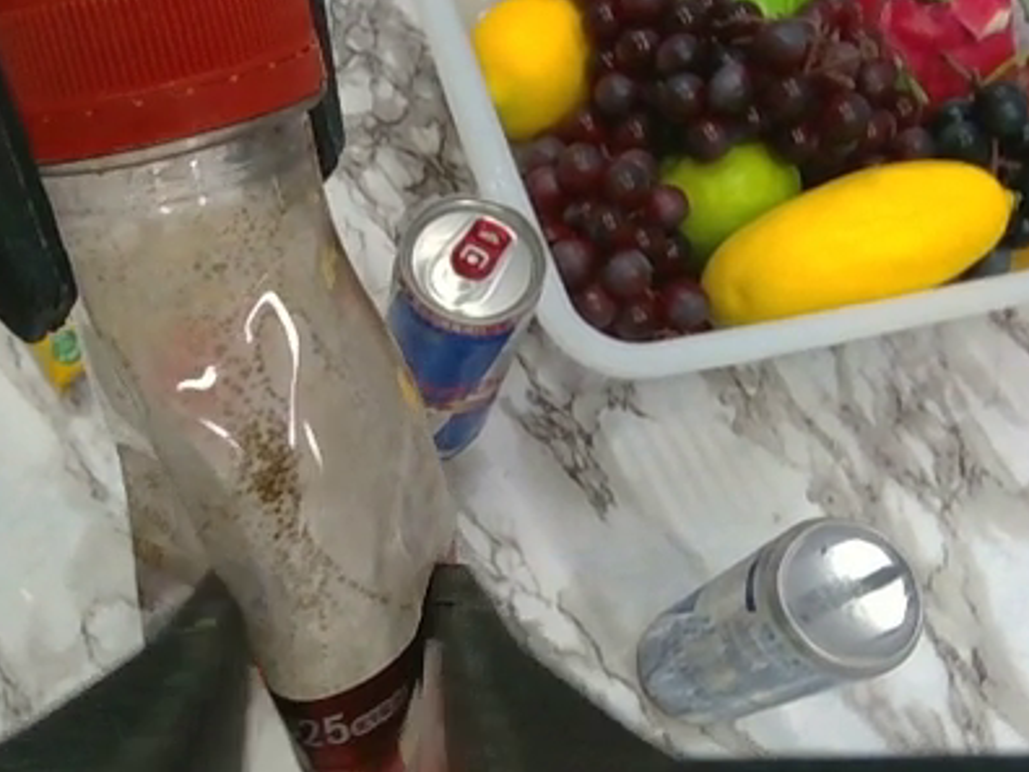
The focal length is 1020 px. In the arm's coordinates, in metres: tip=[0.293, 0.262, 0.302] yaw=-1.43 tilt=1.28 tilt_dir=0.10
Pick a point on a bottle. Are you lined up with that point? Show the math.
Bottle: pixel (165, 66)
Going straight down, the gripper lands at: (347, 590)
Error right in the picture ≈ -0.024 m
Error up in the picture ≈ 0.038 m
Picture right, in the arm's axes = (cos(yaw), sin(yaw)) = (cos(-1.43), sin(-1.43)) = (0.140, -0.990)
Picture up, in the arm's axes = (-sin(yaw), cos(yaw)) = (0.990, 0.140)
Move = error right × picture right + error up × picture up = -0.024 × (0.140, -0.990) + 0.038 × (0.990, 0.140) = (0.034, 0.029) m
New position = tip + move = (0.293, 0.262) + (0.034, 0.029) = (0.327, 0.291) m
Length of the move = √(0.034² + 0.029²) = 0.045 m
Lined up (within 0.02 m)? 0.045 ≥ 0.02, so no
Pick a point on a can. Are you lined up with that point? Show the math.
Can: pixel (817, 612)
Going straight down, the gripper lands at: (347, 590)
Error right in the picture ≈ 0.155 m
Error up in the picture ≈ 0.036 m (measured in the arm's xy plane; from this camera angle, the point appears below the landing spot)
Picture right, in the arm's axes = (cos(yaw), sin(yaw)) = (cos(-1.43), sin(-1.43)) = (0.140, -0.990)
Picture up, in the arm's axes = (-sin(yaw), cos(yaw)) = (0.990, 0.140)
Move = error right × picture right + error up × picture up = 0.155 × (0.140, -0.990) + 0.036 × (0.990, 0.140) = (0.057, -0.148) m
New position = tip + move = (0.293, 0.262) + (0.057, -0.148) = (0.350, 0.114) m
Length of the move = √(0.057² + (-0.148)²) = 0.159 m
Lined up (within 0.02 m)? 0.159 ≥ 0.02, so no
